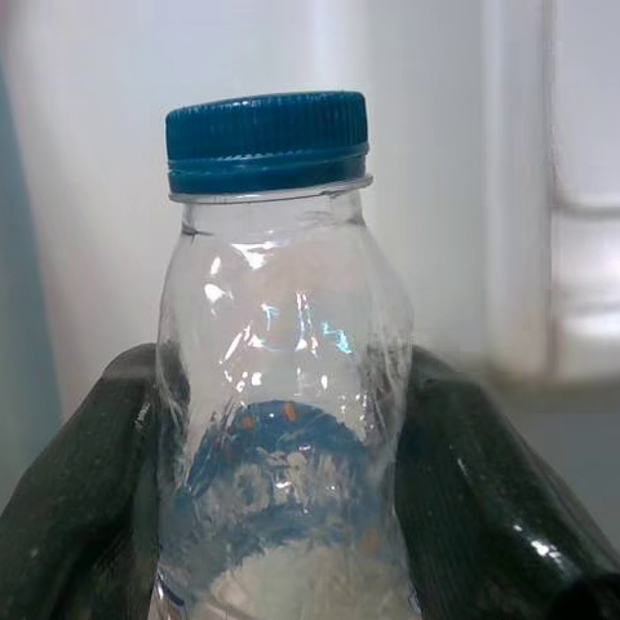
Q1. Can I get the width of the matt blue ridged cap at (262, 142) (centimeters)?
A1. Around 1.1 centimeters.

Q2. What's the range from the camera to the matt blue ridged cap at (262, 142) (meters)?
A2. Around 0.065 meters.

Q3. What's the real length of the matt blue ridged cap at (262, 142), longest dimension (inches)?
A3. Around 1.0 inches.

